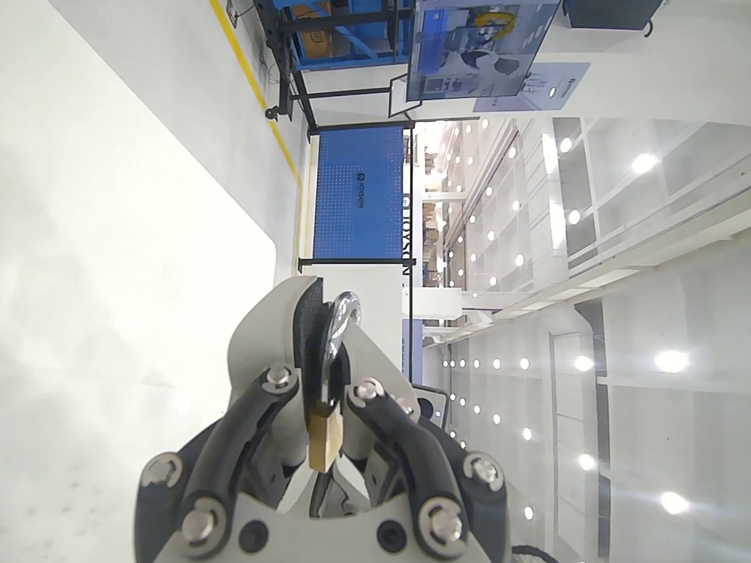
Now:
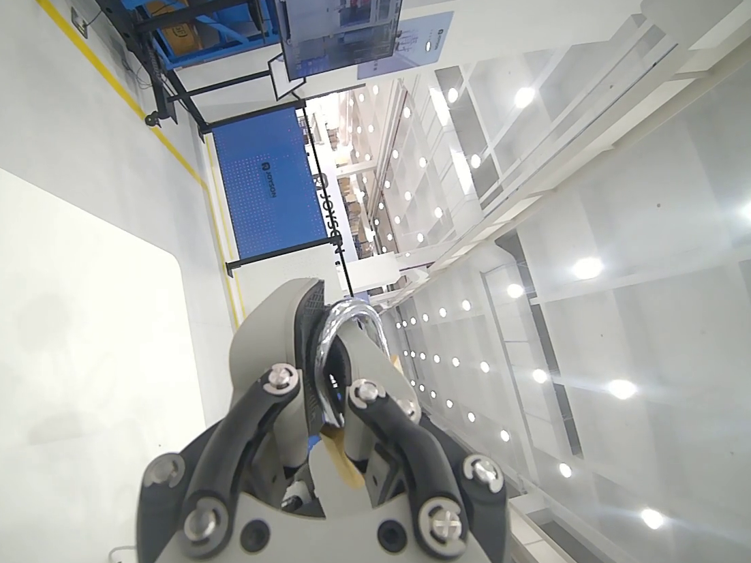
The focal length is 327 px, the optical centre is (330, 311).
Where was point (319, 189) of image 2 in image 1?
[404, 209]
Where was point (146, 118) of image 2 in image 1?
[267, 111]
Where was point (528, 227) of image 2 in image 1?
[615, 300]
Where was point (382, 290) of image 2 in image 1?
[439, 324]
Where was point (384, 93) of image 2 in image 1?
[493, 129]
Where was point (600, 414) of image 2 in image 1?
[641, 522]
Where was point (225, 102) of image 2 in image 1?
[339, 110]
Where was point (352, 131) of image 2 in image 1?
[450, 159]
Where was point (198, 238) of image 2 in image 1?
[281, 229]
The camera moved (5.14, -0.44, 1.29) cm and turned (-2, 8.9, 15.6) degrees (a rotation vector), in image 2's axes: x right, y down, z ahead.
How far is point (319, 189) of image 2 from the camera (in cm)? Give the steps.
In image 1: (404, 209)
Lens distortion: small
Corrected for the turn = (404, 209) rotated by (2, -8.9, -15.6) degrees = (322, 189)
Parallax in x = 322 - 319 = 3 px, too small to triangulate
Depth ~ 331.0 cm
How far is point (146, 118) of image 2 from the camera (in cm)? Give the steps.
In image 1: (267, 111)
Lens distortion: small
Corrected for the turn = (267, 111) rotated by (2, -8.9, -15.6) degrees = (152, 117)
Parallax in x = 152 - 146 = 6 px, too small to triangulate
Depth ~ 210.1 cm
